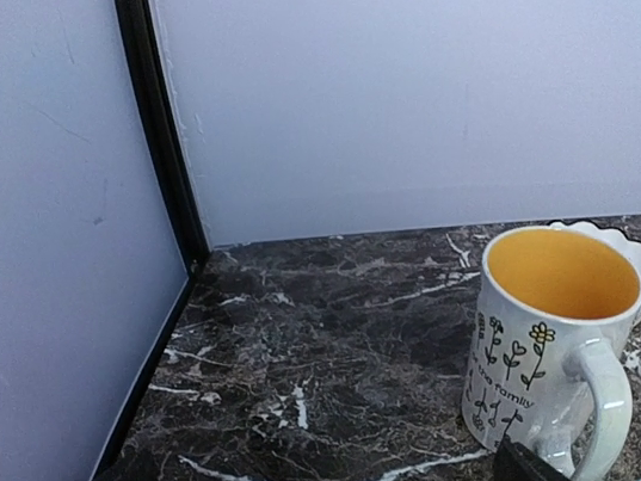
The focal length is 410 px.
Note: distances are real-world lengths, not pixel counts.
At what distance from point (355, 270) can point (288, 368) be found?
5.61 inches

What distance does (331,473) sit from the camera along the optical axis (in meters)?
0.224

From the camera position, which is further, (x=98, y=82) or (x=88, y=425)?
(x=98, y=82)

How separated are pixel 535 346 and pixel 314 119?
0.367 metres

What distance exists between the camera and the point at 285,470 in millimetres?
228

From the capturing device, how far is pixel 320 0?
39.5 cm

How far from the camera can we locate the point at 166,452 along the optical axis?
0.245 m

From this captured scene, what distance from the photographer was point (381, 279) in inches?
15.72

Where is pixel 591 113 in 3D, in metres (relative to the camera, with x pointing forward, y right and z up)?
(0.423, 0.341, 0.163)

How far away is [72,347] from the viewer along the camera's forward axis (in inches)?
11.18

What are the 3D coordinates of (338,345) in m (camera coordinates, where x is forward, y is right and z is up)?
(0.324, 0.015, -0.085)

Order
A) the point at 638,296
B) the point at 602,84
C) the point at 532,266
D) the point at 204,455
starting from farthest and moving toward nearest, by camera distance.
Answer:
the point at 602,84, the point at 204,455, the point at 532,266, the point at 638,296

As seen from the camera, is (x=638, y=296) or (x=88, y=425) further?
(x=88, y=425)

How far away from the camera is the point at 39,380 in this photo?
0.785 feet

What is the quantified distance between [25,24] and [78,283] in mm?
225

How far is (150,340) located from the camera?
39.8cm

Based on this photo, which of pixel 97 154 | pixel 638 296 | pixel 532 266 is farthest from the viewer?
pixel 97 154

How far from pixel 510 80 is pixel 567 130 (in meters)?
0.102

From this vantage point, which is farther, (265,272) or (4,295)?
(265,272)

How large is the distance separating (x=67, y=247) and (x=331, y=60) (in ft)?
1.079

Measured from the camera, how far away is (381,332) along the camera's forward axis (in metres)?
0.332

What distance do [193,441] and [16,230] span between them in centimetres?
19.8

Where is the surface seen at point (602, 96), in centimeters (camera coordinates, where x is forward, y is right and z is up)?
(41.0, 35.3, 18.5)
